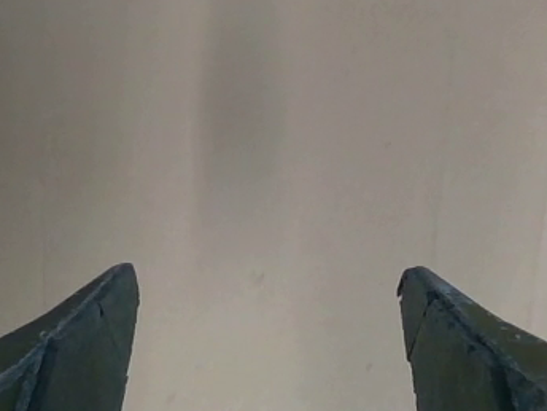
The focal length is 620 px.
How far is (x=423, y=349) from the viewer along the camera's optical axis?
0.429 feet

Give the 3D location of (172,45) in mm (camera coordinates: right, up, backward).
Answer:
(-41, 65, -252)

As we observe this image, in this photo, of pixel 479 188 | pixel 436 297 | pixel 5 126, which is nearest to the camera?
pixel 436 297

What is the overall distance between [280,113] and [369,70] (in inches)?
1.79

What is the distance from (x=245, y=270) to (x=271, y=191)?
0.037 meters

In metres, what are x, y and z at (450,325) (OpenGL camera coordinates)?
(0.032, -0.022, -0.112)

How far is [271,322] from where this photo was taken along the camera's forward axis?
0.938 feet

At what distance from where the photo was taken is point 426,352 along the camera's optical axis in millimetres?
128

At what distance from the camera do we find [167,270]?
0.268 metres

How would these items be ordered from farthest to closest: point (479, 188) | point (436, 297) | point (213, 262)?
point (479, 188), point (213, 262), point (436, 297)

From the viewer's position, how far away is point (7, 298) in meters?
0.252

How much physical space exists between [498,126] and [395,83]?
6.0 cm

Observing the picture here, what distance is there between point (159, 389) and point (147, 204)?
0.084m

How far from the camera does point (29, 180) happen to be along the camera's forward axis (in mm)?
246

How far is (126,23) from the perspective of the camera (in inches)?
9.66

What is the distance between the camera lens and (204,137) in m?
0.262

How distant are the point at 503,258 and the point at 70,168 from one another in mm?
213

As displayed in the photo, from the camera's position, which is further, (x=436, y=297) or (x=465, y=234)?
(x=465, y=234)

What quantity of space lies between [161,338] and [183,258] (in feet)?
0.121

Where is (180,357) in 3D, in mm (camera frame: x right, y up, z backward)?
(-42, -68, -277)

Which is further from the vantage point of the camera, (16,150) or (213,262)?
(213,262)

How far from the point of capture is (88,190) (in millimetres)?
253

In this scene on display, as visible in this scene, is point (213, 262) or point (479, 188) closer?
point (213, 262)
